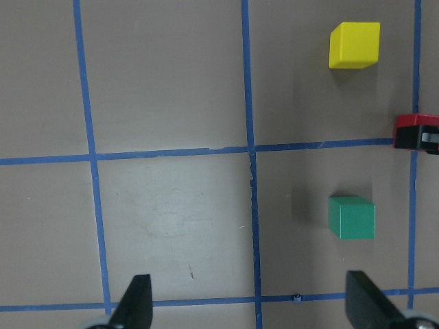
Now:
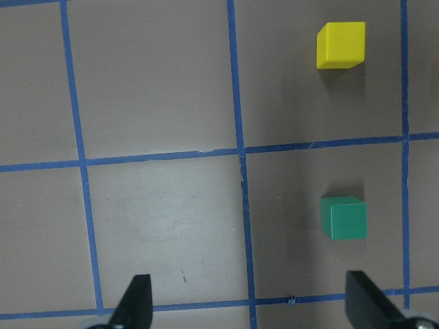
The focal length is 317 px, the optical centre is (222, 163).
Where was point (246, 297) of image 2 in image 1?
[252, 294]
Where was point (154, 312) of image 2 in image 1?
[159, 309]
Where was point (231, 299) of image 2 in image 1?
[237, 295]
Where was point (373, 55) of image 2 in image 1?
[386, 56]
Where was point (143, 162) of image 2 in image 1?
[153, 158]
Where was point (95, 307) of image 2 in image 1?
[103, 301]
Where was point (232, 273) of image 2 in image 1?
[239, 270]
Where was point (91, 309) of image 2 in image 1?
[98, 303]
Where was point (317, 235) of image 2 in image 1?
[324, 234]
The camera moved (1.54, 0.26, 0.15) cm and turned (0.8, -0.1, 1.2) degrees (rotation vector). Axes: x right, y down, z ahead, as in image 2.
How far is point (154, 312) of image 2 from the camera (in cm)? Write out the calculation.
Match in image 1: (159, 309)
Lens distortion: small
With the camera's turn undone = (159, 309) rotated by (-0.8, 0.1, -1.2) degrees = (162, 316)
Parallax in x = 162 - 154 = 8 px, too small to triangulate
Estimated depth: about 50.7 cm
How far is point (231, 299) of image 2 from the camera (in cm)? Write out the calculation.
Match in image 1: (237, 295)
Lens distortion: small
With the camera's turn undone = (237, 295) rotated by (-0.8, 0.1, -1.2) degrees = (240, 300)
Parallax in x = 240 - 231 = 9 px, too small to triangulate
Estimated depth: about 50.2 cm
